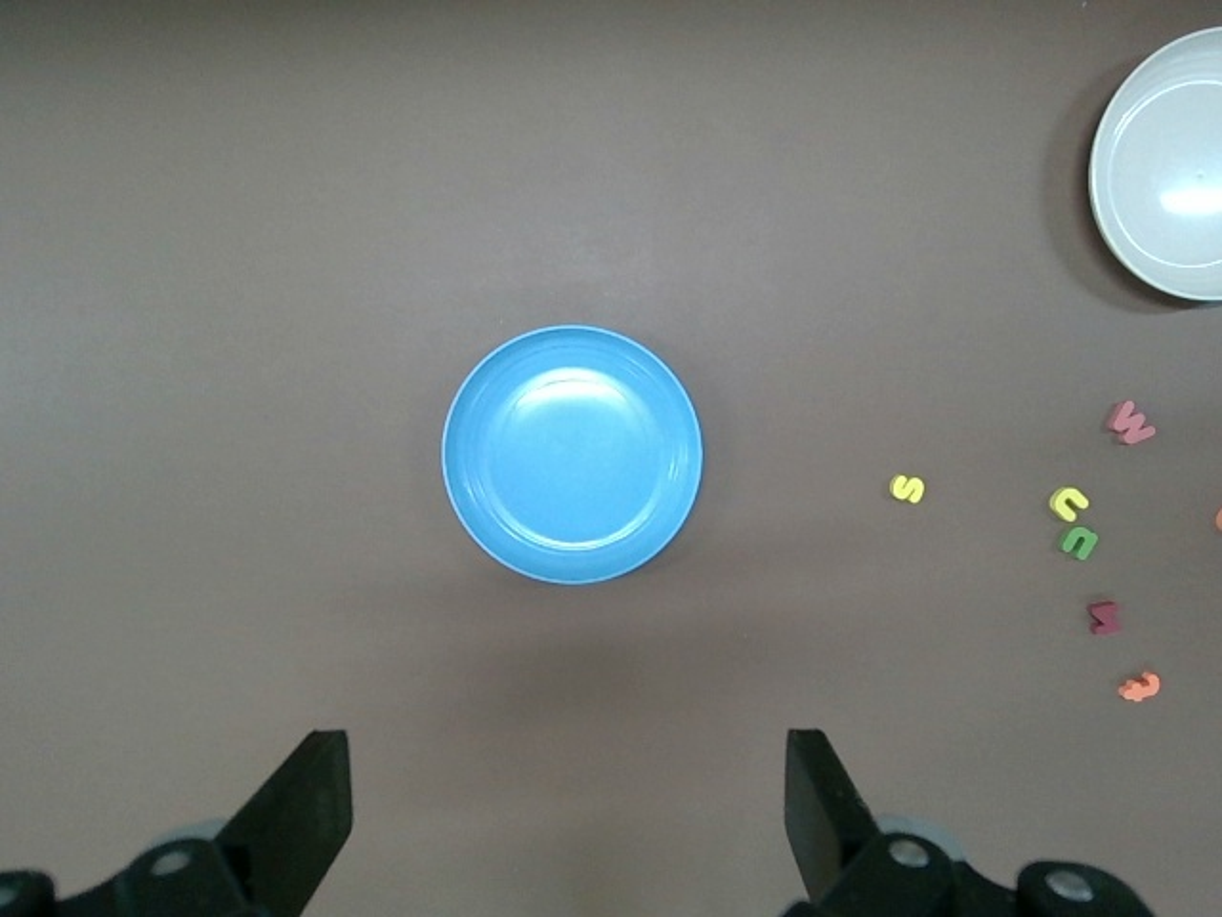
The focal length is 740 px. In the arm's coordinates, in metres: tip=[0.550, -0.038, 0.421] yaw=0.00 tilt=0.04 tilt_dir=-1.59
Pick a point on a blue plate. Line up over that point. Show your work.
Blue plate: at (569, 444)
Where the gripper would land: (604, 478)
Offset right in the image ≈ -0.026 m
Offset up in the image ≈ 0.028 m
Image right, in the arm's axes = (cos(yaw), sin(yaw)) = (cos(0.00), sin(0.00)) = (1.000, 0.000)
Image up, in the arm's axes = (-sin(yaw), cos(yaw)) = (0.000, 1.000)
Move = offset right · image right + offset up · image up = -0.026 · (1.000, 0.000) + 0.028 · (0.000, 1.000) = (-0.026, 0.028) m
Goal = tip + move = (0.550, -0.038) + (-0.026, 0.028) = (0.524, -0.010) m
Length of the move = √((-0.026)² + 0.028²) = 0.038 m
Lined up before moving (within 0.02 m)? 0.038 ≥ 0.02, so no
